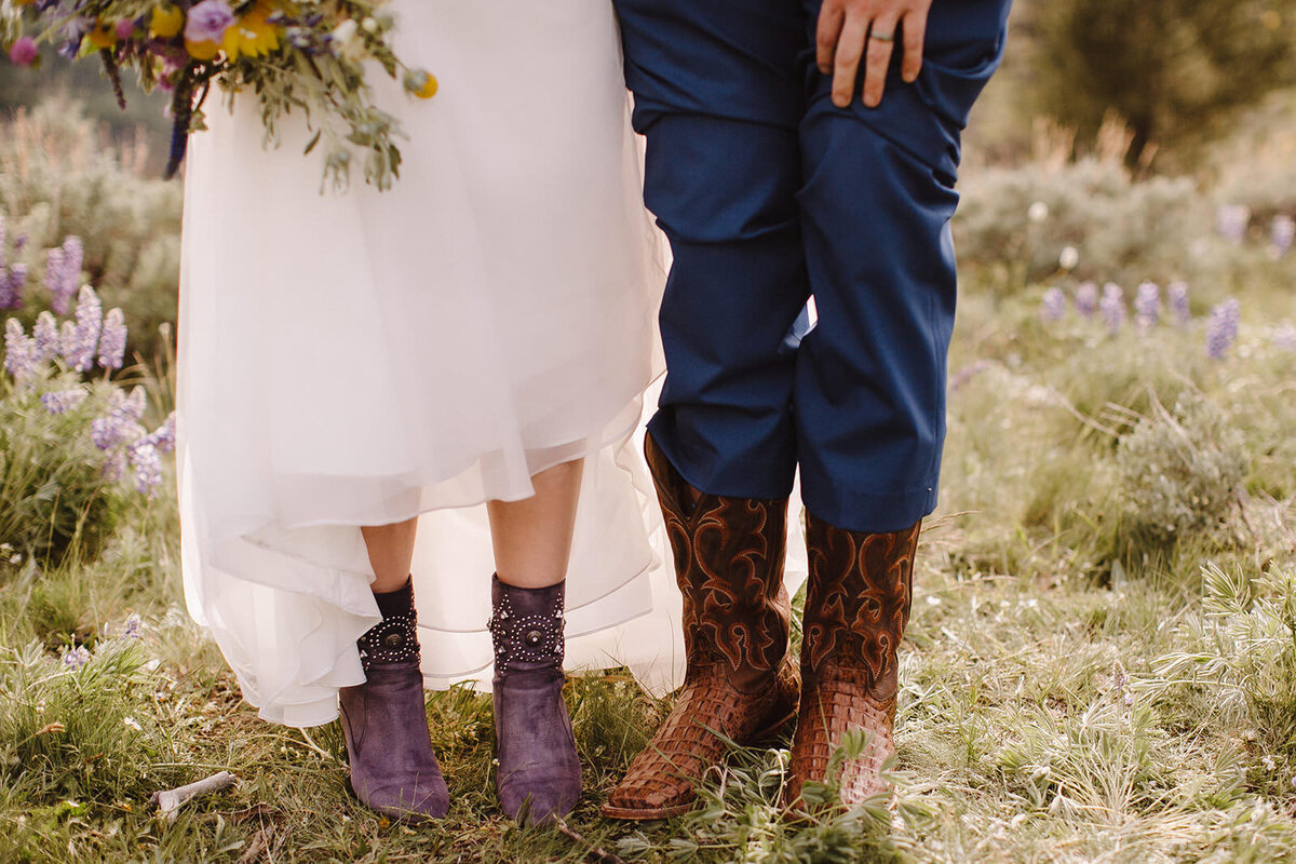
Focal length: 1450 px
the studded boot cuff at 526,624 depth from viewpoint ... 1.166 m
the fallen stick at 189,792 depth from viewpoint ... 1.148 m
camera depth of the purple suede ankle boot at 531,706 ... 1.166 m
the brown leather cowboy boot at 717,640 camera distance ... 1.188 m
